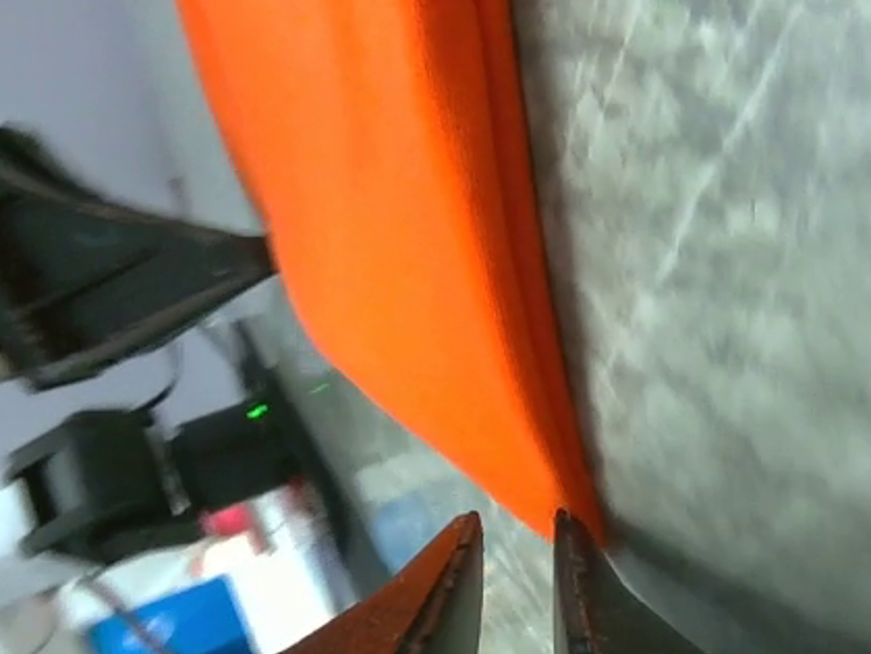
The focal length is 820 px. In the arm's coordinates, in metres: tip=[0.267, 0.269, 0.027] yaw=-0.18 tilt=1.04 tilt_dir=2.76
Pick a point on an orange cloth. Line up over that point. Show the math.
Orange cloth: at (359, 73)
Spot straight below the gripper: (578, 506)
Gap right in the image ≈ -0.045 m
Gap up in the image ≈ 0.070 m
Image right, in the arm's axes = (cos(yaw), sin(yaw)) = (cos(-0.18), sin(-0.18)) = (0.984, -0.179)
Image up, in the arm's axes = (-sin(yaw), cos(yaw)) = (0.179, 0.984)
Move = gap right · image right + gap up · image up = -0.045 · (0.984, -0.179) + 0.070 · (0.179, 0.984) = (-0.032, 0.077) m
Target = tip + move = (0.267, 0.269) + (-0.032, 0.077) = (0.235, 0.346) m
Length of the move = √((-0.032)² + 0.077²) = 0.083 m
Lined up before moving (within 0.02 m)? 0.083 ≥ 0.02, so no
